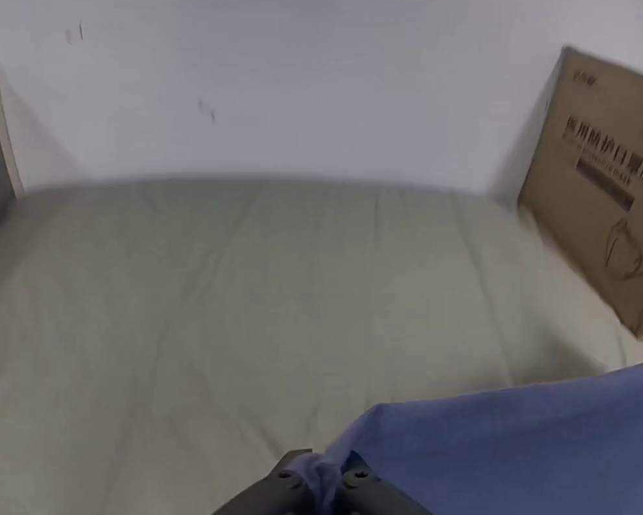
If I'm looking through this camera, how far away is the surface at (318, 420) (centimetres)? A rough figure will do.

41 cm

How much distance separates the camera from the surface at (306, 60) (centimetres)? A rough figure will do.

80 cm

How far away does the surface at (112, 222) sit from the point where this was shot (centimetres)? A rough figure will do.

71 cm

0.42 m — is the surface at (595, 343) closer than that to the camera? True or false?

false

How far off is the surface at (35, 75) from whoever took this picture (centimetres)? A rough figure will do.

69 cm

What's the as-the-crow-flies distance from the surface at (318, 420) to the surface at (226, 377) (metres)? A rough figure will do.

0.13 m

